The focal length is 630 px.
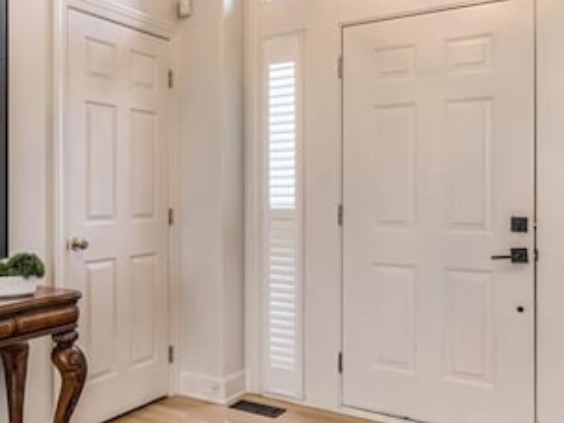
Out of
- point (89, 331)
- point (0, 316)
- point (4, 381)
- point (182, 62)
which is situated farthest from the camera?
point (182, 62)

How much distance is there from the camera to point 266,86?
3733 mm

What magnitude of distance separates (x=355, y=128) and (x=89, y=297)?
66.2 inches

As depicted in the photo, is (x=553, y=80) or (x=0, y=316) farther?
(x=553, y=80)

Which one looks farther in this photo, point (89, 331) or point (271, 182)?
point (271, 182)

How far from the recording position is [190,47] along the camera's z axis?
12.2ft

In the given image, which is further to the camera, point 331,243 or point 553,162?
point 331,243

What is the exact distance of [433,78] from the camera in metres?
3.27

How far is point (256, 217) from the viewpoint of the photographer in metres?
3.78

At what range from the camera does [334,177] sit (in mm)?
3536

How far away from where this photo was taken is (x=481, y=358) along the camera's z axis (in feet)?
10.5

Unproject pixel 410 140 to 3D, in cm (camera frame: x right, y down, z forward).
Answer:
(66, -37, 333)

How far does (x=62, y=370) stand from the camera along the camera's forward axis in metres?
2.49

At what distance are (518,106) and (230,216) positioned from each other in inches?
63.9

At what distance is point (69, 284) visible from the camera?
9.83 feet

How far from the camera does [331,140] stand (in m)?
3.54

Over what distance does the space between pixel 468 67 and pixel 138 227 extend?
1.92m

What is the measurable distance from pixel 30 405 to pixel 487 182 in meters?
2.41

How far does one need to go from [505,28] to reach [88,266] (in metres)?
2.36

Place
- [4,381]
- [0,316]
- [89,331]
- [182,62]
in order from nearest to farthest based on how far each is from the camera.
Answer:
[0,316]
[4,381]
[89,331]
[182,62]

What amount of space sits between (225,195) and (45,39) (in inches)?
52.5

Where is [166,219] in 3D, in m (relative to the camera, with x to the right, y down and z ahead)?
(-0.70, 0.05, 3.69)

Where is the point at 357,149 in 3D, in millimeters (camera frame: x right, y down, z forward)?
(397, -342, 3472)
